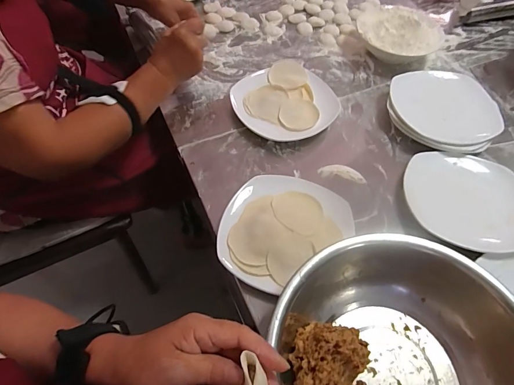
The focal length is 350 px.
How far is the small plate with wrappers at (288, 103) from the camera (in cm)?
64.1
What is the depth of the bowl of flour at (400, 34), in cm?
72.6
